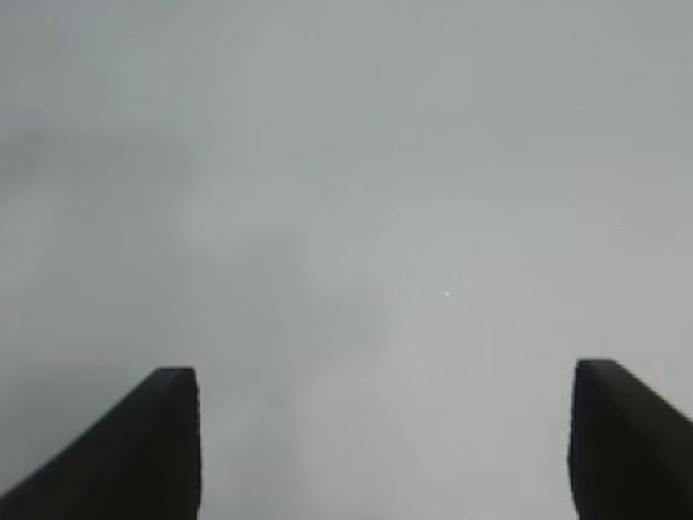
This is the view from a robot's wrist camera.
Relative to the camera, the spot at pixel (661, 116) sits at a depth of 423 mm.
From the lens, the spot at pixel (435, 452) is about 342 mm away.
The spot at pixel (168, 57) appears at a camera distance of 453 mm.
The distance from the spot at pixel (209, 225) to the spot at pixel (435, 452) is 152 mm.
The direct distance between the spot at pixel (168, 57) and the spot at pixel (661, 116) works out to 270 mm.
Depth-wise, of the spot at pixel (104, 515) and the spot at pixel (209, 225), the nearer is the spot at pixel (104, 515).
The real-world distance between the spot at pixel (104, 515) and the spot at pixel (33, 311) is approximately 317 mm.
